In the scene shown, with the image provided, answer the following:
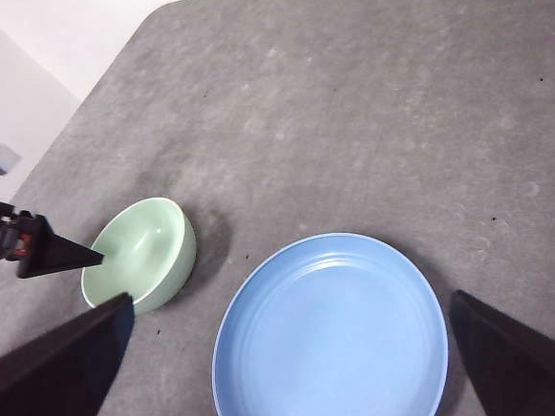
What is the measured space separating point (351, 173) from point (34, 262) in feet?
1.06

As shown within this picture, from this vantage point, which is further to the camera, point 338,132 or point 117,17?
point 117,17

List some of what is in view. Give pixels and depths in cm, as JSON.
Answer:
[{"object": "blue plate", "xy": [331, 342], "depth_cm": 36.1}]

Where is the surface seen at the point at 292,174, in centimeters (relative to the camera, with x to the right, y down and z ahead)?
(1.8, -3.9, 49.0)

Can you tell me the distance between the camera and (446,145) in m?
0.41

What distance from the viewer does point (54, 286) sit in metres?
0.58

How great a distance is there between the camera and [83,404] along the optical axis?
0.10m

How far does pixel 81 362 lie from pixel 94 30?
3.600ft

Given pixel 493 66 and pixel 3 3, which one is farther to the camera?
pixel 3 3

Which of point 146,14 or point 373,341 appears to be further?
point 146,14

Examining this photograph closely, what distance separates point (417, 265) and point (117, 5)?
2.964 feet

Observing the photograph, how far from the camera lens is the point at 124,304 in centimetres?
11.9

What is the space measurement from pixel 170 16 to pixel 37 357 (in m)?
0.92

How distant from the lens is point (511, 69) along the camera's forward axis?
1.392ft

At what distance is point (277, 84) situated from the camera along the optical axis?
59.5 cm

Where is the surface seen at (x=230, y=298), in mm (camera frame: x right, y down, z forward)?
(-47, 91, 439)

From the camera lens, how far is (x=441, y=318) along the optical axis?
31.1 centimetres

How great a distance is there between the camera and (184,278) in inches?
18.21
